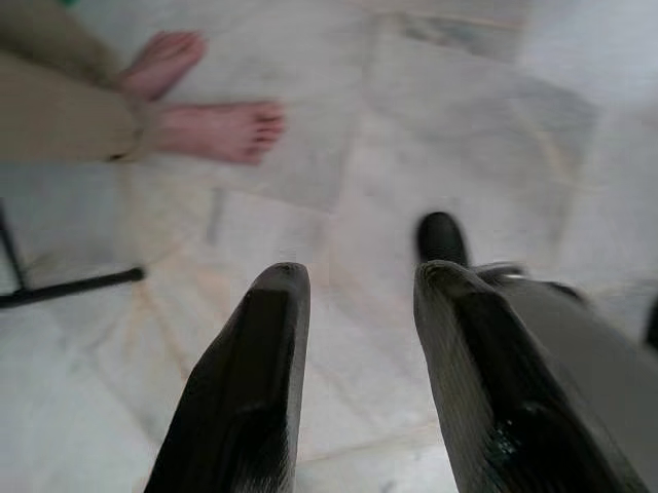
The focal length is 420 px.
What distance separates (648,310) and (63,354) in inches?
39.61

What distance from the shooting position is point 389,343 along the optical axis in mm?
634

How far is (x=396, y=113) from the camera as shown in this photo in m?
0.625

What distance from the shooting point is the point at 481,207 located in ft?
1.989

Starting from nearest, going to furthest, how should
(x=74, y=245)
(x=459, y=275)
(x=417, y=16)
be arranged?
(x=459, y=275) < (x=417, y=16) < (x=74, y=245)

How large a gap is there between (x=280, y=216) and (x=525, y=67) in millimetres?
427

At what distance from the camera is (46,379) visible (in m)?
0.811

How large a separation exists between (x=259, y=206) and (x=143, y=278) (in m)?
0.275

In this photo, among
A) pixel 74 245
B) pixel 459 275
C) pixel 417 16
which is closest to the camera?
pixel 459 275

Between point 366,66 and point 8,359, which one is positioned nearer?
point 366,66

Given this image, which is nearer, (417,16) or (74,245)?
(417,16)

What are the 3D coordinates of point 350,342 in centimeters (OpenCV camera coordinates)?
(2.8, 15.2, 64.6)

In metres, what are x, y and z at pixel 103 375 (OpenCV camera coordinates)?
(-0.439, 0.248, 0.780)

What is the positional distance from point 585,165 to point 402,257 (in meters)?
0.287

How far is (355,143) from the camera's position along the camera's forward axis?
2.096 feet

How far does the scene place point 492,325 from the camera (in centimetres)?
6.7

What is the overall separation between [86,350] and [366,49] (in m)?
0.751

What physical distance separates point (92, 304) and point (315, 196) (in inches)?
19.70

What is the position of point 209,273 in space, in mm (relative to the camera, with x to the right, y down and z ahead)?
(-211, 47, 705)

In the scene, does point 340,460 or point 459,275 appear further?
point 340,460

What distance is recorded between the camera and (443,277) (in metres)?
0.086

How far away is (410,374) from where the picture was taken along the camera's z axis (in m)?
0.628

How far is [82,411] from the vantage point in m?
0.795
